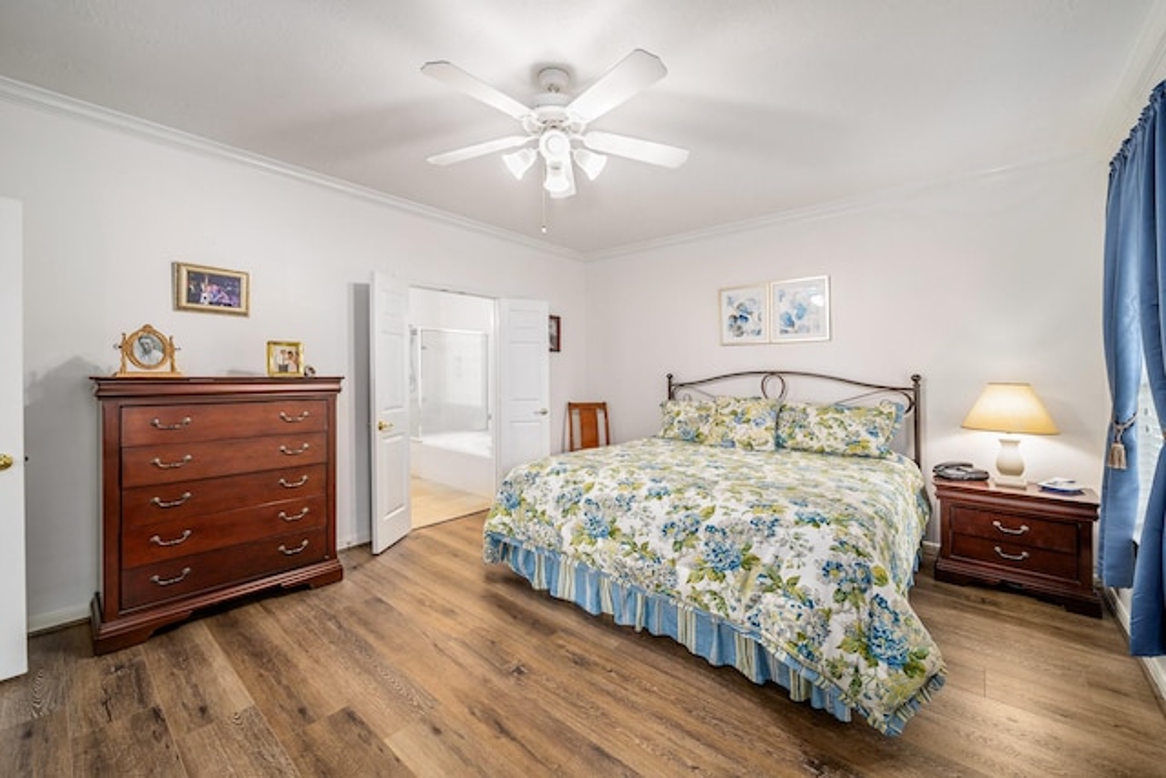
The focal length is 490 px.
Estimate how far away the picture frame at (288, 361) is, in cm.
288.1
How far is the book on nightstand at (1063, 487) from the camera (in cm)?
273.8
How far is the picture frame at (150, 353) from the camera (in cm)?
242.0
